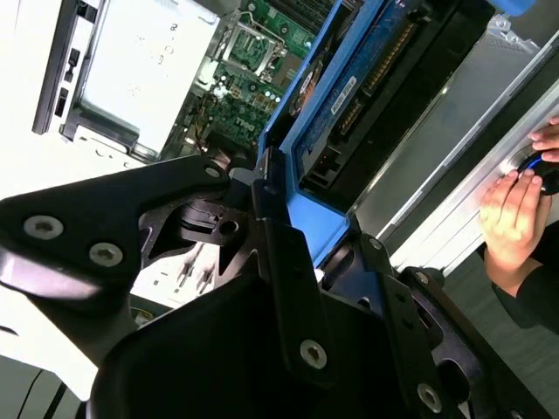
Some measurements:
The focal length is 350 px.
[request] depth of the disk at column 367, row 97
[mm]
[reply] About 123 millimeters
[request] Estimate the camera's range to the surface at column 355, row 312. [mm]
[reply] About 90 millimeters
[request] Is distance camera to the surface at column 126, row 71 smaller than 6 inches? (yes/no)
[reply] No
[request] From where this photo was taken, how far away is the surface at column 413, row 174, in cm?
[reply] About 36.7 centimeters
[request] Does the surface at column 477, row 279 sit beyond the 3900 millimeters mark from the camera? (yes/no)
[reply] No
